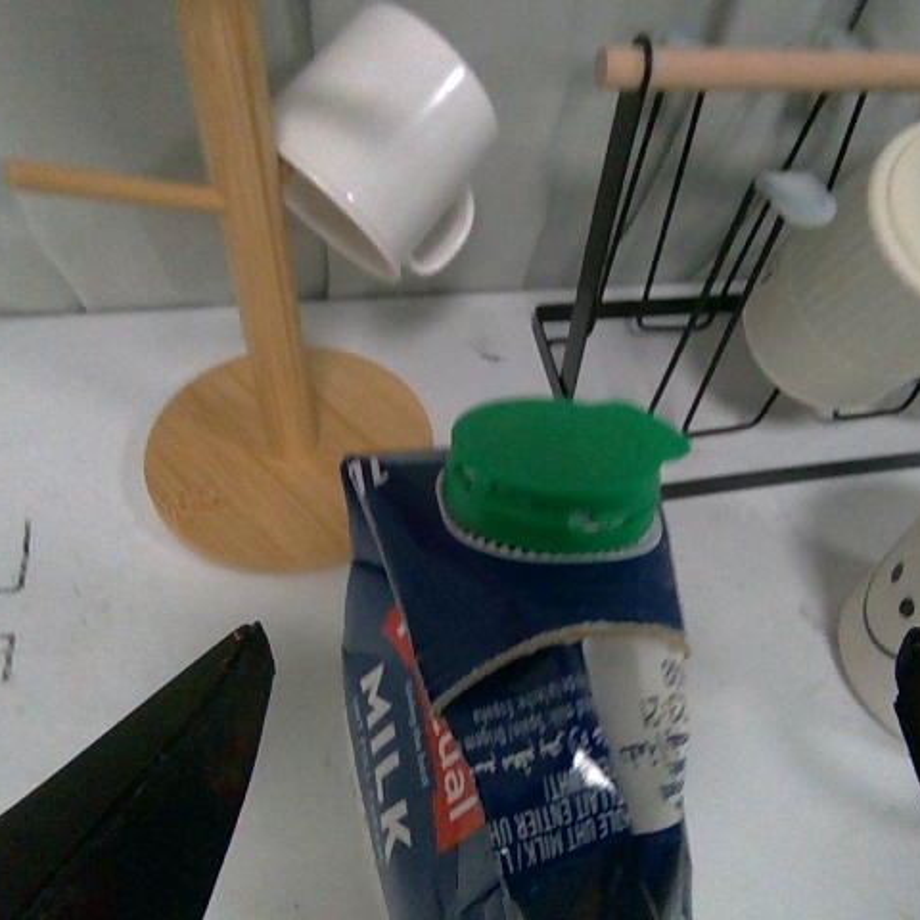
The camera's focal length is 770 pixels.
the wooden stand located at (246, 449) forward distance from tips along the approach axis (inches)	9
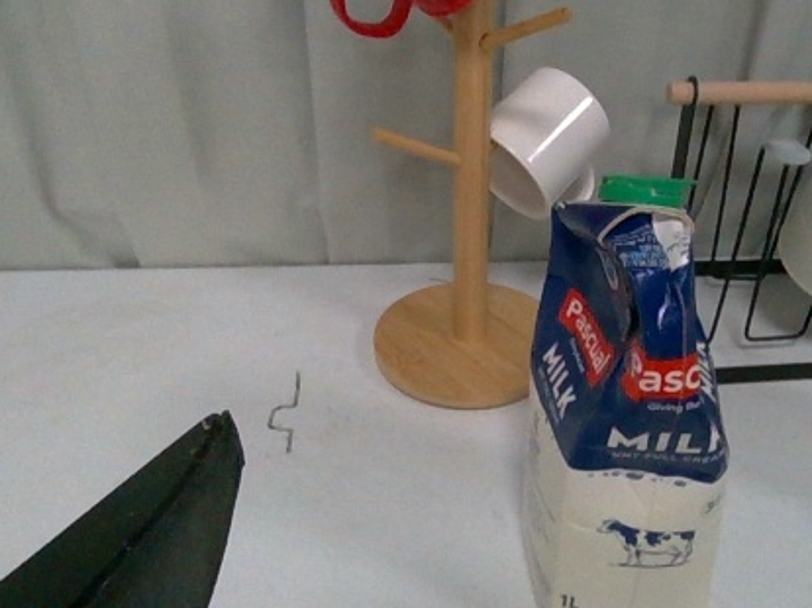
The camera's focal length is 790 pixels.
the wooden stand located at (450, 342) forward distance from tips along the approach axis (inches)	13
